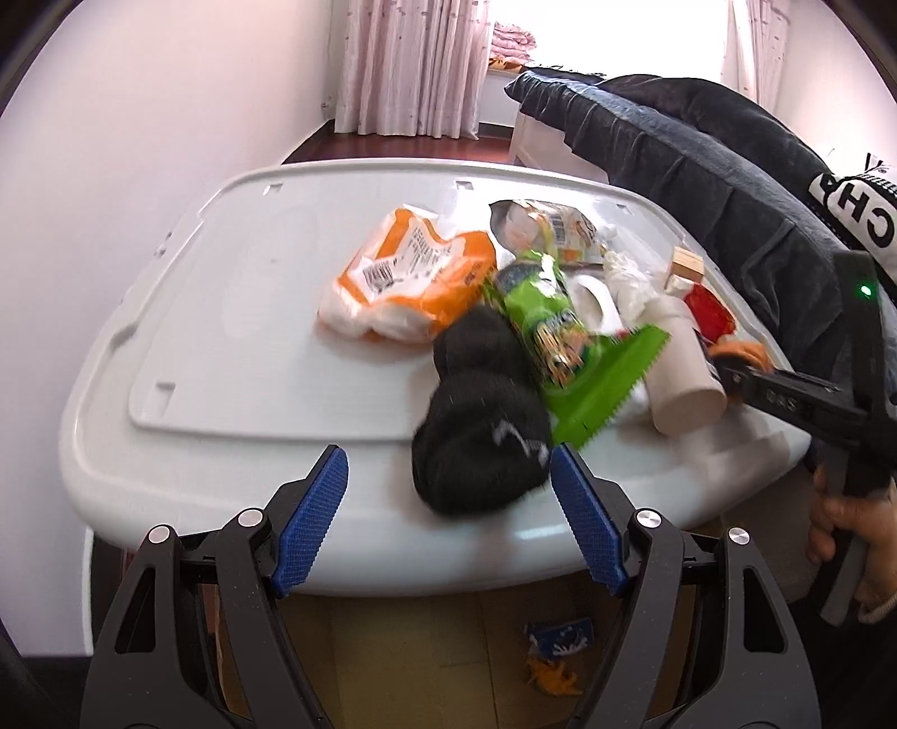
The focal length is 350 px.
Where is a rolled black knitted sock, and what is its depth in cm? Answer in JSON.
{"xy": [477, 427], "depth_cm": 11.9}
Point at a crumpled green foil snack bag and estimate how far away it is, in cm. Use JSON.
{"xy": [555, 330], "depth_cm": 14.9}
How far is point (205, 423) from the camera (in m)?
0.149
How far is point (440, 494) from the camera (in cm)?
11.5
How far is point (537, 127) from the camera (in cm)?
100.5
